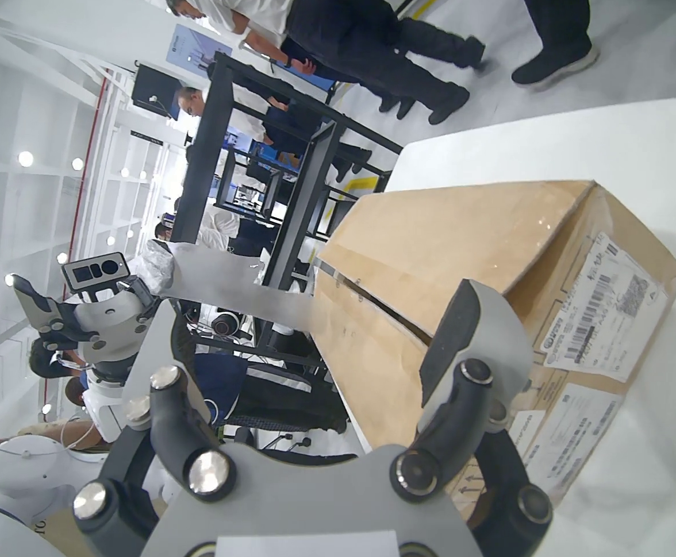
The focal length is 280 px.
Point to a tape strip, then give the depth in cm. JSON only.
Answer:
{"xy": [241, 297], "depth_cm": 30.3}

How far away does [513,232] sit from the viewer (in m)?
0.166

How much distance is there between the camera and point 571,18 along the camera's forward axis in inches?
30.01

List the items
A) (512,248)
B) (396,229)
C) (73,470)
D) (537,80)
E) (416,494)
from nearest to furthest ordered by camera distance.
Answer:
(416,494) < (512,248) < (396,229) < (73,470) < (537,80)

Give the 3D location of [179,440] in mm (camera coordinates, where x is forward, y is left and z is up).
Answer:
(62, 36, -38)

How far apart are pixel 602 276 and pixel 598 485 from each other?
18.7cm

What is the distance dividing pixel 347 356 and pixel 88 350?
259 mm

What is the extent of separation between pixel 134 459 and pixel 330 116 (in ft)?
2.888

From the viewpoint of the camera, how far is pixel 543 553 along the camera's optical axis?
0.232 metres

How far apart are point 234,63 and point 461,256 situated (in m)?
0.789

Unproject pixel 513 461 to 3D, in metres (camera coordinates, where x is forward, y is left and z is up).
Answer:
(0.071, -0.045, -0.047)

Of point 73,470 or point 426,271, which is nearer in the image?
point 426,271

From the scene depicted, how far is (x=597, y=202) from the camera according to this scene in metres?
0.145

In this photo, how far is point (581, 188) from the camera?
0.143 metres

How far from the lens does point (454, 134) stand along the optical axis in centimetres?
50.5

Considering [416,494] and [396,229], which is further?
[396,229]

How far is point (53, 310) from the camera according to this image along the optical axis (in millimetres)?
227

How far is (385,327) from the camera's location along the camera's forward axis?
0.248 meters
